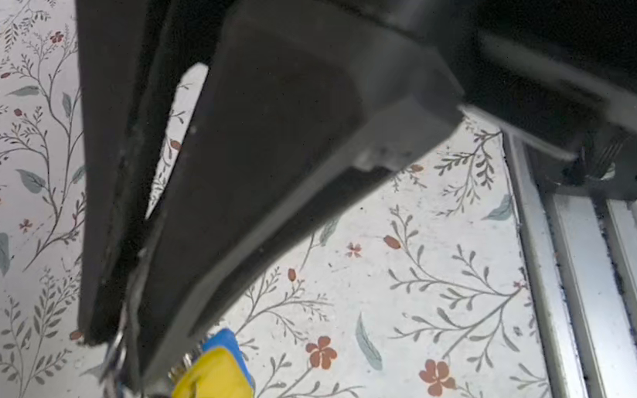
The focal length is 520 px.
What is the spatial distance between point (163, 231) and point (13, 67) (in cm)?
45.1

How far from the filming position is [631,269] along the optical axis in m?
0.41

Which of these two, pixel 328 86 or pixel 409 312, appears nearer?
pixel 328 86

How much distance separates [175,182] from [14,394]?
0.31m

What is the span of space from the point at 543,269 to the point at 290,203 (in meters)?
0.35

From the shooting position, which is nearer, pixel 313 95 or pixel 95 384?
pixel 313 95

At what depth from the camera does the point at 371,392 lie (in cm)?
34.7

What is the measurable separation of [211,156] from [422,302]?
31.9cm

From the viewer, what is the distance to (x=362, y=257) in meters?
0.39

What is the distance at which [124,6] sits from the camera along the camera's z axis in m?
0.07

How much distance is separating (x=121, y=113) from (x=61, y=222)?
1.081 ft

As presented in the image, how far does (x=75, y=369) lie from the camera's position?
0.32m

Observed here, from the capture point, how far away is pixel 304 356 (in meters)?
0.35

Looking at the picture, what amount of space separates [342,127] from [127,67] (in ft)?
0.12

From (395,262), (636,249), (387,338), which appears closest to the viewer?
(387,338)

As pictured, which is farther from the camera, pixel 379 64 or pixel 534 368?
pixel 534 368

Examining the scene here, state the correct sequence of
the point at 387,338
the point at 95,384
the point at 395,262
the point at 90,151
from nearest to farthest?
the point at 90,151 → the point at 95,384 → the point at 387,338 → the point at 395,262

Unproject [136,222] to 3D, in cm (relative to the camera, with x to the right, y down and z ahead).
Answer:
(-3.3, 0.5, 9.2)

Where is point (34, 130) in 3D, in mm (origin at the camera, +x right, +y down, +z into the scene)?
(-241, -53, 400)

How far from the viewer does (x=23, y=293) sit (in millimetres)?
336

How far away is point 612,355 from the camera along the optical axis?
1.243 feet

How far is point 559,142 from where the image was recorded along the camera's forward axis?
9.9cm

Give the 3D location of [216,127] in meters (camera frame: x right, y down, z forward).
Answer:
(-0.014, -0.009, 0.071)
